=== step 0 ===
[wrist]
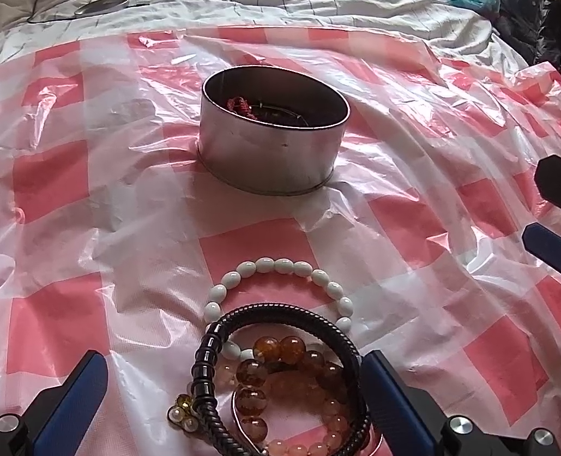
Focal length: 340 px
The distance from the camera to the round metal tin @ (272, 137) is 7.1 inches.
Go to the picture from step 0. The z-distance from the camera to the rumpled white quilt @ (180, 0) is 18.8 inches.
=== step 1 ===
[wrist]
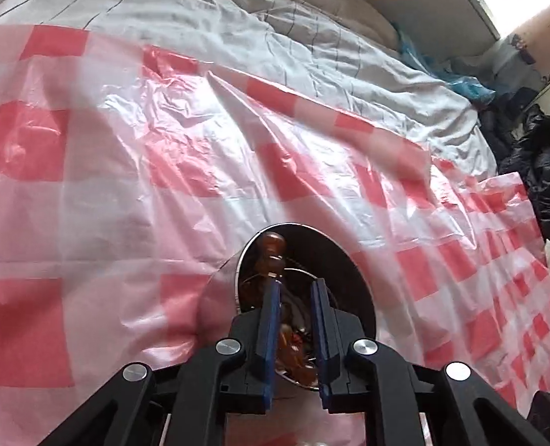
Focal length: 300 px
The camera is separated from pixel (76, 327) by 4.7 inches.
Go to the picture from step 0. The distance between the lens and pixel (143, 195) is 7.3 inches.
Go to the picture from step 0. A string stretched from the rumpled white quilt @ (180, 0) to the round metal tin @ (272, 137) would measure 19.4 inches.
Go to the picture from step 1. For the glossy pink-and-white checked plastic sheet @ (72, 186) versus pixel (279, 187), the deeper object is pixel (279, 187).
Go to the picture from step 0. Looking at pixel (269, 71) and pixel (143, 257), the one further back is pixel (269, 71).
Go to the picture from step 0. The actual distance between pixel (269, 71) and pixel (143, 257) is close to 6.7 inches.
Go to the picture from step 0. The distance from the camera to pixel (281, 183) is 8.0 inches.
